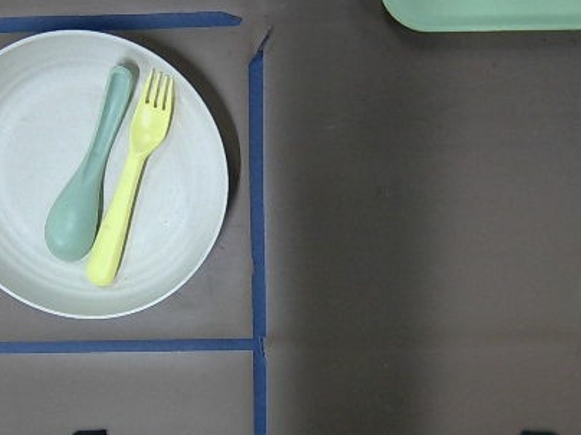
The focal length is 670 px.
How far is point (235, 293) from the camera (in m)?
0.50
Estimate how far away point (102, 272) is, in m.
0.49
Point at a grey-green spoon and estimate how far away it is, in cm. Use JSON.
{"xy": [88, 187], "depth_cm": 47.9}
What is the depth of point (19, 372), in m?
0.53
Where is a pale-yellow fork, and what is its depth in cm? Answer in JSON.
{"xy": [128, 195], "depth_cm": 47.6}
